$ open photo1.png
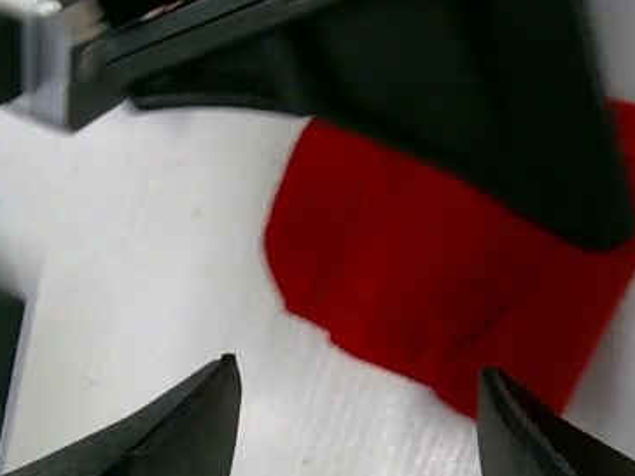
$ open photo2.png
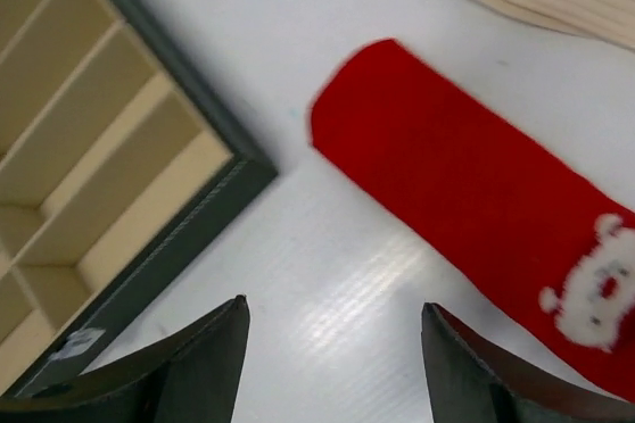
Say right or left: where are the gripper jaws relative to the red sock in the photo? left
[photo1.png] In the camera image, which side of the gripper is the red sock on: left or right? right
